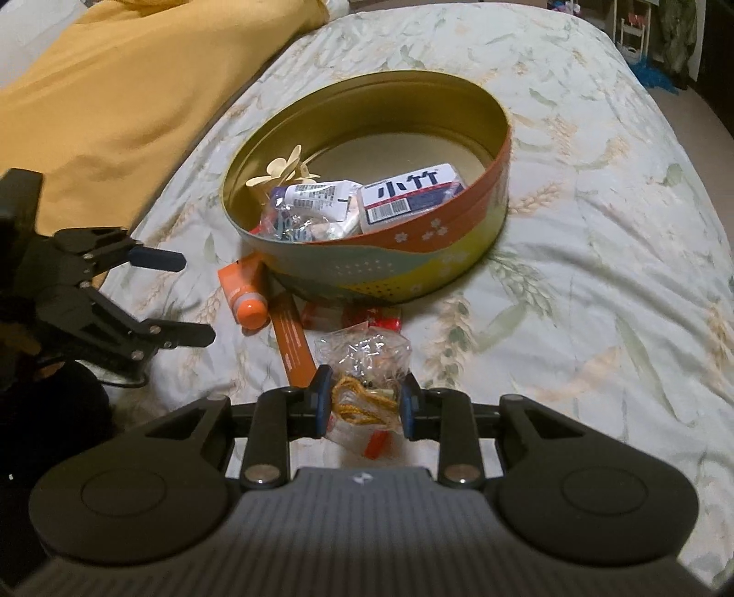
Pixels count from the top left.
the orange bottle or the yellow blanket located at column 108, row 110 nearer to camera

Going with the orange bottle.

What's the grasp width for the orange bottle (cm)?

Probably around 3.6 centimeters.

